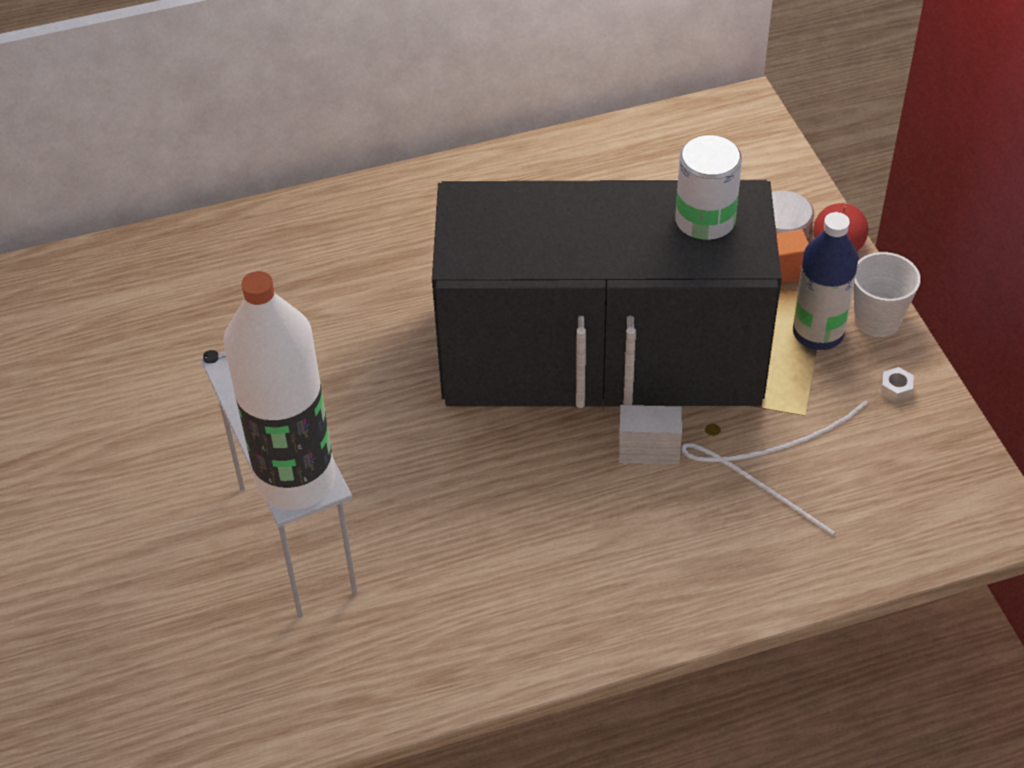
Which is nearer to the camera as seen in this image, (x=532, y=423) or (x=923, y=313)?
(x=532, y=423)

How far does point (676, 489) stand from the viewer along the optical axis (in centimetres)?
215.1

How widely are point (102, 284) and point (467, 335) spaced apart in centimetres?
58.6

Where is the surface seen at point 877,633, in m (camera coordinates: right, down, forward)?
(0.617, 0.421, 2.913)

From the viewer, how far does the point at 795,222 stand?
239.9 centimetres

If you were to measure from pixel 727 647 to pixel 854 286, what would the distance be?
54.5 centimetres

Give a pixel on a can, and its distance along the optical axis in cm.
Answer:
(708, 187), 203.9 cm

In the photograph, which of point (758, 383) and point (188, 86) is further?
point (188, 86)

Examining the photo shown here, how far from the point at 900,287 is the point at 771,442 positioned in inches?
11.74

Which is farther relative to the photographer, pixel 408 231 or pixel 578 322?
pixel 408 231

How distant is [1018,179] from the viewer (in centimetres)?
251.0

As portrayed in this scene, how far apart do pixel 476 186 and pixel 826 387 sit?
0.526 metres

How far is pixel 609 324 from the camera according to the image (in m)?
2.113

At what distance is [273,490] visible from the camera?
1.844 meters

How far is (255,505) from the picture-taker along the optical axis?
215.0cm

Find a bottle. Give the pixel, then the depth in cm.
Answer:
(826, 286), 219.8 cm

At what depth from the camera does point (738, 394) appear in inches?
87.04

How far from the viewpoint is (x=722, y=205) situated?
2.065 metres

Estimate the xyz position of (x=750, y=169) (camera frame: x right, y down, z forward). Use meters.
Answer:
(0.348, -0.313, 2.521)
